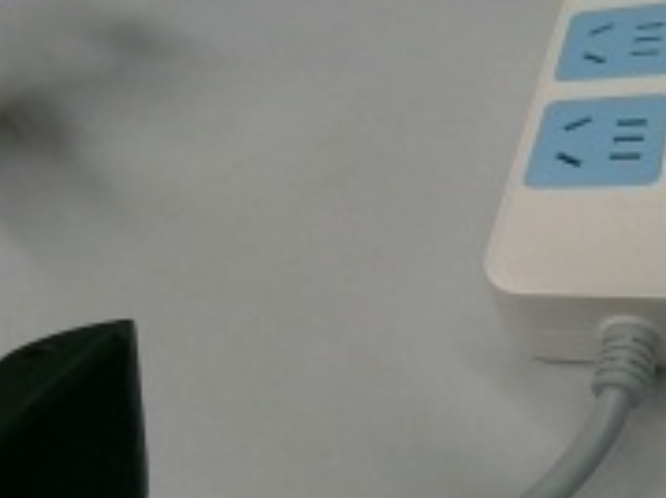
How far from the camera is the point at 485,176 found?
25.6cm

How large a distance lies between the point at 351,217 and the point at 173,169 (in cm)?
9.9

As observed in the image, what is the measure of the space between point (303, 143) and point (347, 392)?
0.397 feet

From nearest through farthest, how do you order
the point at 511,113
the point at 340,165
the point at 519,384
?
the point at 519,384
the point at 511,113
the point at 340,165

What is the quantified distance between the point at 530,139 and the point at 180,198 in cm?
15.3

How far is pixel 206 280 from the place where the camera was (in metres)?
0.281

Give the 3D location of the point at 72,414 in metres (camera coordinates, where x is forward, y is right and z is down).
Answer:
(0.082, -0.025, 0.016)

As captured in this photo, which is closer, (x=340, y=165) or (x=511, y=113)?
(x=511, y=113)

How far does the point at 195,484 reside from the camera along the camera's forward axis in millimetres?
224

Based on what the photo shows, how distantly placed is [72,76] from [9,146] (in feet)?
0.173

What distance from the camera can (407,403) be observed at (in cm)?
21.1

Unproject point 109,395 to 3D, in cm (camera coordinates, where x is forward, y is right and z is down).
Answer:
(8.8, -2.3, 1.6)

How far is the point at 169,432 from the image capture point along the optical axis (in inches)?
9.47

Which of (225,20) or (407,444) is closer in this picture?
(407,444)

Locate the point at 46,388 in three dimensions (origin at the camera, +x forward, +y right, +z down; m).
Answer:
(0.080, -0.027, 0.013)

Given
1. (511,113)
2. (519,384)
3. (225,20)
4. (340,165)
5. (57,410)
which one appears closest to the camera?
(57,410)

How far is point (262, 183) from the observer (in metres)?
0.305

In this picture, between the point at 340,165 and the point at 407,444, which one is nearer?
the point at 407,444

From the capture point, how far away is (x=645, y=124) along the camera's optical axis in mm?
199

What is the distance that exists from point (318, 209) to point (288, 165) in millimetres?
33

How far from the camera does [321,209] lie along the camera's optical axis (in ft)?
0.919

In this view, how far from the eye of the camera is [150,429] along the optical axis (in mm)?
245

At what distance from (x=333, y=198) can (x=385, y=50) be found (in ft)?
0.278
